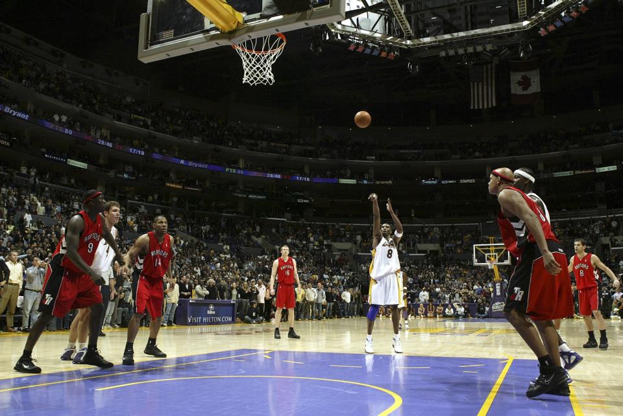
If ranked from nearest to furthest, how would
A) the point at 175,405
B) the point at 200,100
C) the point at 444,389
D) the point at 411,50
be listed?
the point at 175,405 → the point at 444,389 → the point at 411,50 → the point at 200,100

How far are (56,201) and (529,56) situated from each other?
25.2m

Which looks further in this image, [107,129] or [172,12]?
[107,129]

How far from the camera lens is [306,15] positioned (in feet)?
24.2

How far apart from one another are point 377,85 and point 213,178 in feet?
48.7

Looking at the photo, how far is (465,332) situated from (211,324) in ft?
27.3

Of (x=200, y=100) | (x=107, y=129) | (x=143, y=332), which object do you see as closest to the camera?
(x=143, y=332)

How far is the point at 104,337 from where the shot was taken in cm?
1069

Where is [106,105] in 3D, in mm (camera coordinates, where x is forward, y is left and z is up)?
(32406, 13225, 6581)

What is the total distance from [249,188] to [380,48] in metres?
20.4

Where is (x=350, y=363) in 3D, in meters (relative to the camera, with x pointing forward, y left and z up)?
(6.61, -0.52, -2.05)

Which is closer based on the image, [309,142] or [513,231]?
[513,231]

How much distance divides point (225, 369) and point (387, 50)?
2073cm

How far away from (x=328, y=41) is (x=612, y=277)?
16.5 metres

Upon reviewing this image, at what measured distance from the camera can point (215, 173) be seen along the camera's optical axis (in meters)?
39.1

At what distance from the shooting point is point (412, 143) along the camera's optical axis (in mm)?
44000

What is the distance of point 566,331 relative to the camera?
14570mm

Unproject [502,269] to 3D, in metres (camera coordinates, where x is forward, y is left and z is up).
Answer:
(31.97, -12.14, -3.90)

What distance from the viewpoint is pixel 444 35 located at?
22469mm

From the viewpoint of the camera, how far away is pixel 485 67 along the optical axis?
29016mm

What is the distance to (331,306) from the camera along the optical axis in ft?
84.2

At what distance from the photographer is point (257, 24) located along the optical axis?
25.6ft

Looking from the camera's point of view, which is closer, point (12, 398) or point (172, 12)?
point (12, 398)
